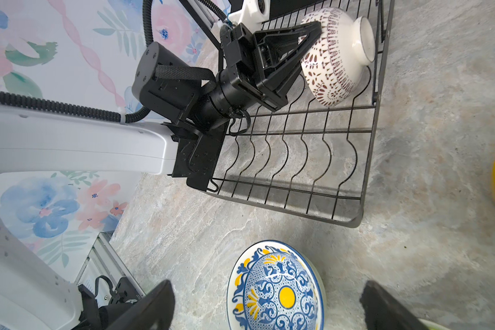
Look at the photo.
How distant is the rack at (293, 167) from the gripper fingertips?
25.8 cm
Where does the patterned bowl at (275, 292) lie vertically with respect to the gripper's line of approach, according to the wrist camera?
down: 15.8 cm
how far forward along the gripper's axis is the patterned bowl at (275, 292) relative to the finger tips
11.2 cm
How far must I translate sideways so my jaws align with the patterned bowl at (275, 292)?
right: 0.6 cm
